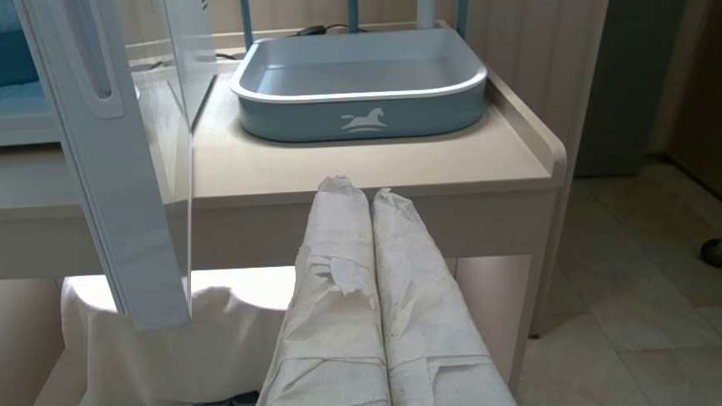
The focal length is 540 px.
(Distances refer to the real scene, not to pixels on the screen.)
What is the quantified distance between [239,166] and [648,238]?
1823 mm

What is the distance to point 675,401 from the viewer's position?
4.652 feet

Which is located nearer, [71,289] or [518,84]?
[71,289]

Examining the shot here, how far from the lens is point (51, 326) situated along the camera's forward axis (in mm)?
1006

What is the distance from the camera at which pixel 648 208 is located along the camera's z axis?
221.2 centimetres

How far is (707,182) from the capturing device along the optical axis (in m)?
2.343

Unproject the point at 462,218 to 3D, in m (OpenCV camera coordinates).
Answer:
(0.111, 0.019, 0.618)

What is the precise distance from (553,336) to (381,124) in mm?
1158

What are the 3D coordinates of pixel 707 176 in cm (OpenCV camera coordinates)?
(140.9, -10.4, 234.3)

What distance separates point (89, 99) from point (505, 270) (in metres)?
0.606

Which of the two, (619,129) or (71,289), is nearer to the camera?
(71,289)

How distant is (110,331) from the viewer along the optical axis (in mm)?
805

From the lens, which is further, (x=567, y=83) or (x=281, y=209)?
(x=567, y=83)

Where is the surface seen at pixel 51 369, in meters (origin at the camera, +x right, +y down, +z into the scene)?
(-0.600, 0.322, 0.993)

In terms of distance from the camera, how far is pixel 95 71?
0.938 feet

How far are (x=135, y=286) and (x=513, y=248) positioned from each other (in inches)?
17.30

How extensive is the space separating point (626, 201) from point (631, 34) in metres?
0.640

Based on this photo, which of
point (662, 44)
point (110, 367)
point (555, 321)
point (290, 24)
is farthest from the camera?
point (662, 44)

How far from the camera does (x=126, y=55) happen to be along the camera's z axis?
28.7 cm

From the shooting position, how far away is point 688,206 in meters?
2.229

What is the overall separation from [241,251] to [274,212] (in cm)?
6.9

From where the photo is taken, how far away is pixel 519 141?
0.673 m

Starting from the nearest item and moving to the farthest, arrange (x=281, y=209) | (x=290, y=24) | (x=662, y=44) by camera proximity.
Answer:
1. (x=281, y=209)
2. (x=290, y=24)
3. (x=662, y=44)
